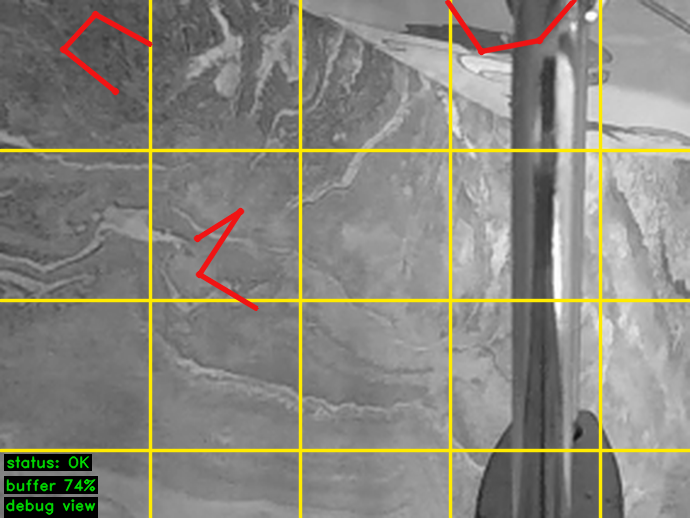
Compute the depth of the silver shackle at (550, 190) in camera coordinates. It's about 6.2 centimetres away.
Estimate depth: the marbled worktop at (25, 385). Its depth is about 10.7 centimetres.
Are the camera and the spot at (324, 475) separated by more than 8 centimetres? Yes
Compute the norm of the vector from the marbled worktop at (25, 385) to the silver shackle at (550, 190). Looks like 6.7 centimetres.
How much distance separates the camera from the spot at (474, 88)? It's roughly 15.5 centimetres from the lens.
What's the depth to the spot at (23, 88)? Depth: 10.2 centimetres.
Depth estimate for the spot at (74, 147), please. Roughly 10.7 centimetres from the viewpoint.
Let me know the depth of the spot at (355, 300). It's roughly 14.9 centimetres from the lens.
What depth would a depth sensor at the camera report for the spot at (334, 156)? Roughly 14.0 centimetres.
